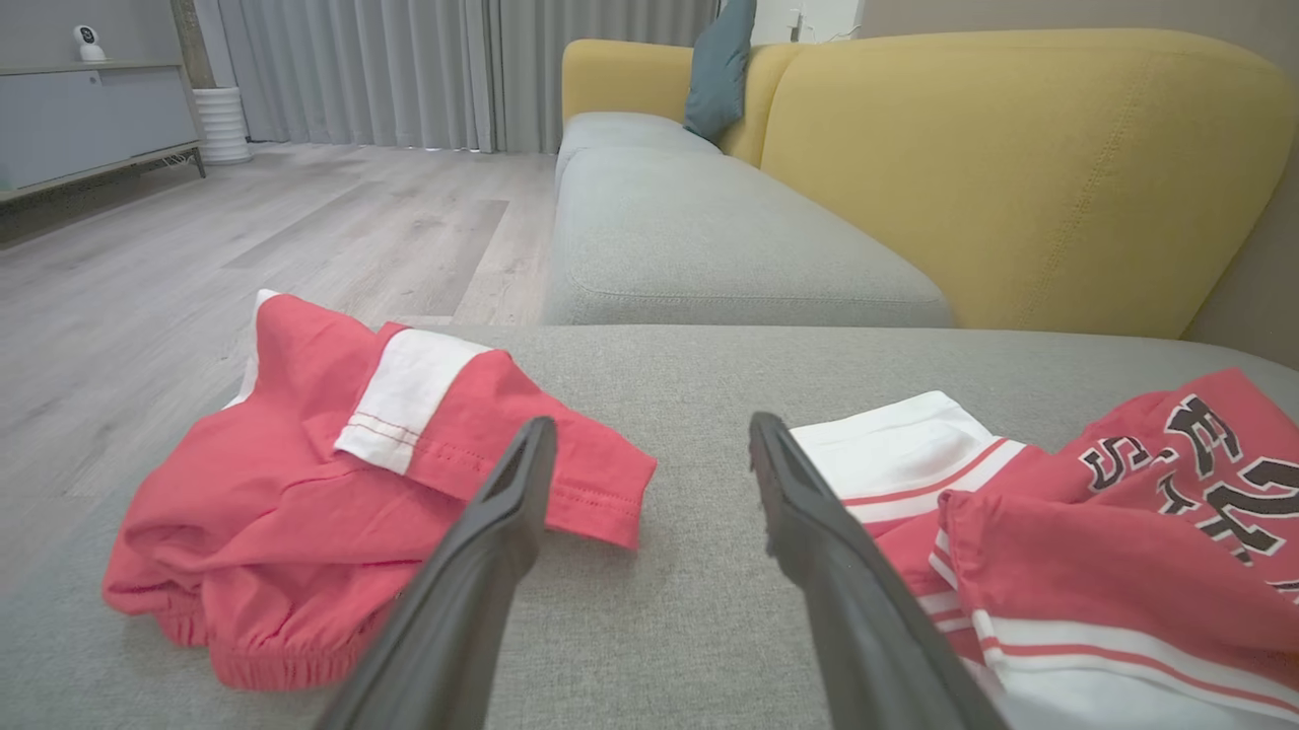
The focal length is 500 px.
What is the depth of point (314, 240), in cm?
163.1
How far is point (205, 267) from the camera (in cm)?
140.0
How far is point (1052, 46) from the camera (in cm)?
60.5
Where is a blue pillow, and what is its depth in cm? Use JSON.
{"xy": [719, 64], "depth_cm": 168.0}
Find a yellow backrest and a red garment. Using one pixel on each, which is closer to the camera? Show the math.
Yellow backrest: pixel (1052, 160), depth ~ 58.2 cm
Red garment: pixel (295, 510), depth ~ 17.6 cm
Compare the depths: 17.6 < 58.2
Closer: red garment
